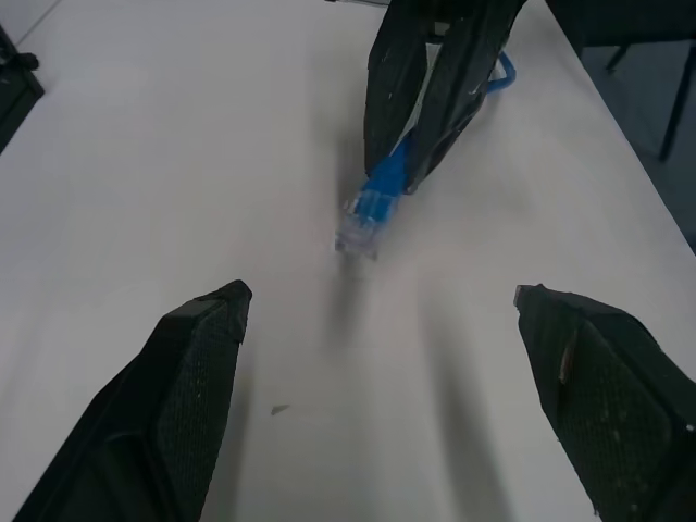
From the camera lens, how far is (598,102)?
0.815 feet

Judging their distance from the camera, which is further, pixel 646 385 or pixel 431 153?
pixel 431 153

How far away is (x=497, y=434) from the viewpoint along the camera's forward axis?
0.460 ft

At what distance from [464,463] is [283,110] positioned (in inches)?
8.04

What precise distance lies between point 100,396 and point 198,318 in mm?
20

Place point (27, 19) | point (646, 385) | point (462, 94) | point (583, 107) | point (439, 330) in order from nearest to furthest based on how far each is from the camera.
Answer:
point (646, 385) → point (462, 94) → point (439, 330) → point (583, 107) → point (27, 19)

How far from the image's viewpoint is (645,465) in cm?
6.0

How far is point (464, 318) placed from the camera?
6.57 inches

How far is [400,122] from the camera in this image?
0.14m

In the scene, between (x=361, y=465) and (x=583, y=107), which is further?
(x=583, y=107)

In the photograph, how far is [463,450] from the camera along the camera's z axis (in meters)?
0.14

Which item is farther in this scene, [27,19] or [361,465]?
[27,19]

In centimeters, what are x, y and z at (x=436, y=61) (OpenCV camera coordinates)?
(2.9, -6.5, 13.7)

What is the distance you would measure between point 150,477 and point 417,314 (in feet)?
0.40

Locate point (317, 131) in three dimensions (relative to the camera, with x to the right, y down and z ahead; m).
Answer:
(-0.017, -0.073, 0.237)

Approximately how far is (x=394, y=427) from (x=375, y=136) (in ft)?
0.32

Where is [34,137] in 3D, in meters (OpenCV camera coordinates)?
(-0.182, -0.073, 0.245)

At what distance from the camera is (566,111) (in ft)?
0.80

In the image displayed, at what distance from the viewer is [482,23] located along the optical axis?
0.441 feet

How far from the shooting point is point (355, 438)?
14.2 centimetres

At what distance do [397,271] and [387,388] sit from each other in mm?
51

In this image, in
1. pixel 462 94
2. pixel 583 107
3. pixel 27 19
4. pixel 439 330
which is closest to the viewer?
pixel 462 94

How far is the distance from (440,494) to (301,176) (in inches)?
6.03
